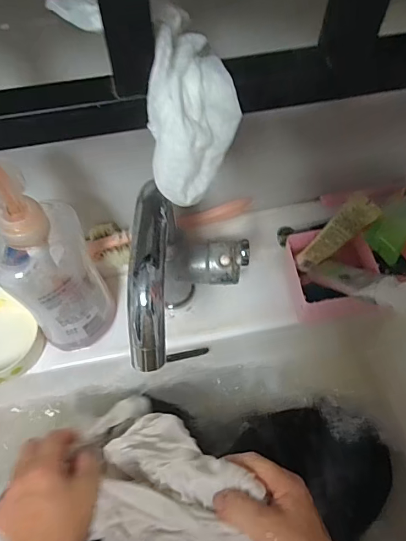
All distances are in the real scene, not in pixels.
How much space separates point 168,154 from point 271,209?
12.31 inches

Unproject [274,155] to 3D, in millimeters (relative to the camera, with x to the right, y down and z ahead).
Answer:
(80, -128, 468)

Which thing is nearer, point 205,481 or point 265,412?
point 205,481

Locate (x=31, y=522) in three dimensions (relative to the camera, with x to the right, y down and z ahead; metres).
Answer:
(-0.142, 0.208, 0.347)

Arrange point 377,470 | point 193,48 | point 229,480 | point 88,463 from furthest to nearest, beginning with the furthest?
point 377,470 → point 88,463 → point 229,480 → point 193,48

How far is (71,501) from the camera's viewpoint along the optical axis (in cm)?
36.9

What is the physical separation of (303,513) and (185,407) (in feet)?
0.71

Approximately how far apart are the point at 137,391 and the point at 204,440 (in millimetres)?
102

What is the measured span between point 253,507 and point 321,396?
0.714 feet

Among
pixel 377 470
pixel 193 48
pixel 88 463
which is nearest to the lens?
pixel 193 48

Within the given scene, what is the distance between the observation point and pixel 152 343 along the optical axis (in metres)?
0.28

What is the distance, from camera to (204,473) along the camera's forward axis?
1.186 ft

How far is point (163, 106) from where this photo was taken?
0.18 meters

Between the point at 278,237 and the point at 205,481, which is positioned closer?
the point at 205,481

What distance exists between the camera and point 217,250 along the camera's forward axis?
409 millimetres

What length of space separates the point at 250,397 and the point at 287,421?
5.2 centimetres

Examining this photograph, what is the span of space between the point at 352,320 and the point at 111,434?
331 mm

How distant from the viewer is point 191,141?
18.7 centimetres

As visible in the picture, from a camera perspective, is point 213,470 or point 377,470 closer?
point 213,470

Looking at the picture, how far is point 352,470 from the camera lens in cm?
47.0

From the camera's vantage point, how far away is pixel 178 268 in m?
0.40

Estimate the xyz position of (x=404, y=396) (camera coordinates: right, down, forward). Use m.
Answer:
(0.234, 0.147, 0.489)

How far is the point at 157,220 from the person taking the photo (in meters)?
0.28
